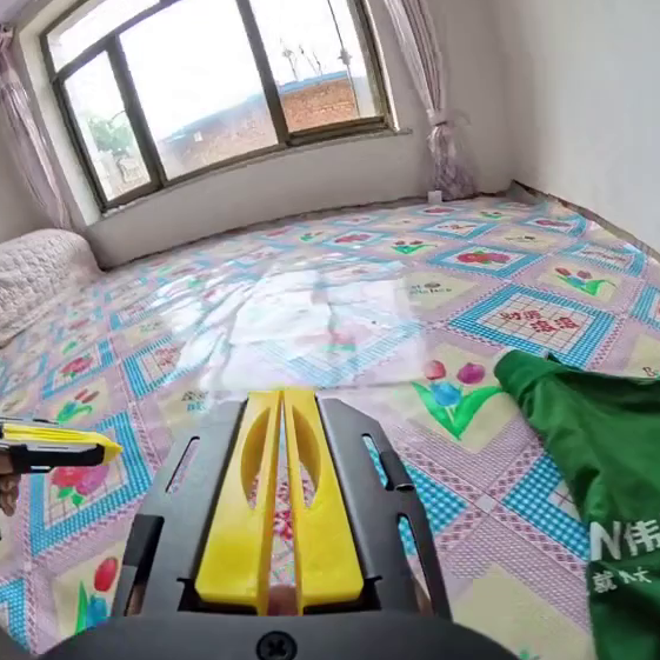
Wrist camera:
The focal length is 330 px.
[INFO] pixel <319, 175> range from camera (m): 1.90
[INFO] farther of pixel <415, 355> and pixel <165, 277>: pixel <165, 277>
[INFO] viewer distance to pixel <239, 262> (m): 1.34
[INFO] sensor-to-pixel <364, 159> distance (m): 1.84
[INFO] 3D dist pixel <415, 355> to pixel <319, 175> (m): 1.66
